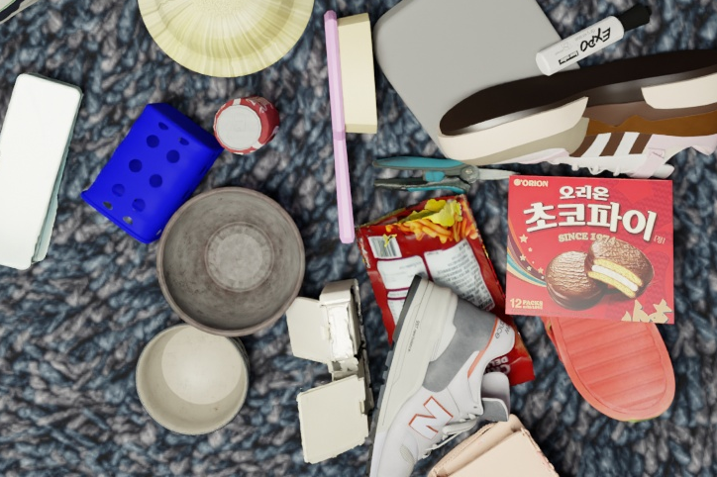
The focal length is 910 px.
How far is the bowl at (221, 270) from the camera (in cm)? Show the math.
Edge pixels: (231, 186), (231, 337)
Actual size: about 15.2 cm
Size in pixels = 337 - 186 = 151 px
Depth = focal length * actual size / size in pixels = 910 * 15.2 / 151 = 91.6 cm
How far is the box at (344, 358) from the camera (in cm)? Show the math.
Edge pixels: (322, 289), (342, 453)
Actual size: about 15.8 cm
Size in pixels = sqrt((342 - 322)^2 + (453 - 289)^2) = 165 px
Depth = focal length * actual size / size in pixels = 910 * 15.8 / 165 = 87.1 cm
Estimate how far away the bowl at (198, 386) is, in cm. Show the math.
Edge pixels: (135, 379), (248, 379)
Actual size: about 11.7 cm
Size in pixels = 248 - 135 = 113 px
Depth = focal length * actual size / size in pixels = 910 * 11.7 / 113 = 94.2 cm
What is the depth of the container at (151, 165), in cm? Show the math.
Edge pixels: (191, 119), (113, 223)
Actual size: about 13.0 cm
Size in pixels = sqrt((191 - 113)^2 + (223 - 119)^2) = 130 px
Depth = focal length * actual size / size in pixels = 910 * 13.0 / 130 = 91.0 cm
